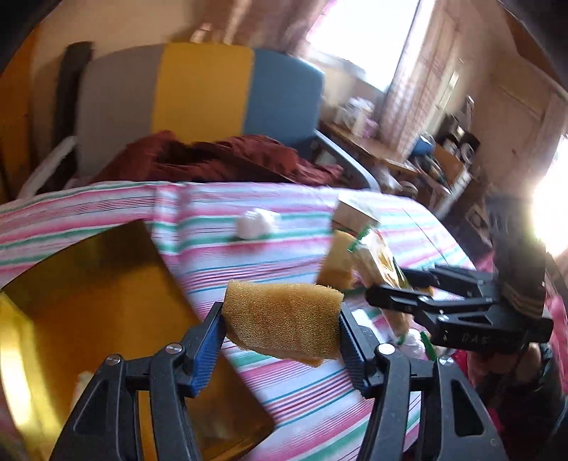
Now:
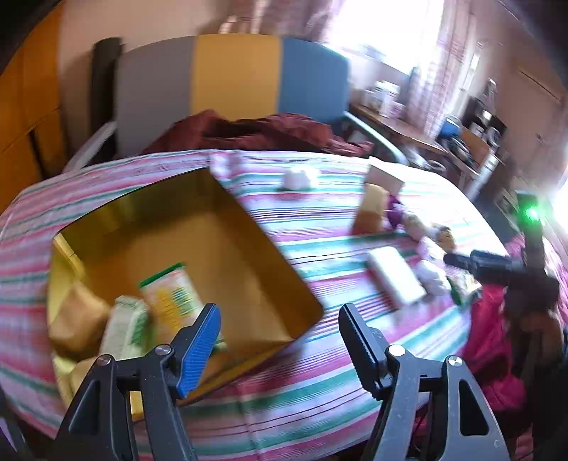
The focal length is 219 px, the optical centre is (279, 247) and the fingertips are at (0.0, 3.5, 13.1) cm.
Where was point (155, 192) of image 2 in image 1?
[91, 248]
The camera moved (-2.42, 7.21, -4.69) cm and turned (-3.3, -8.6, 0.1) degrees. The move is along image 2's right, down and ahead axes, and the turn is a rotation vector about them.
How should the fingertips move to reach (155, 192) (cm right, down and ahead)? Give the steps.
Match in image 1: (91, 248)
Lens distortion: too large to triangulate
Depth by eye ≈ 28.3 cm
Right of the camera ≈ -18.5 cm
Down from the camera ≈ -8.3 cm
Offset = (right, down, depth) − fingertips = (-18.5, -8.3, 28.3) − (0.0, 3.5, 13.1) = (-18.5, -11.8, 15.2) cm
Would the fingertips close on that exact spot? no
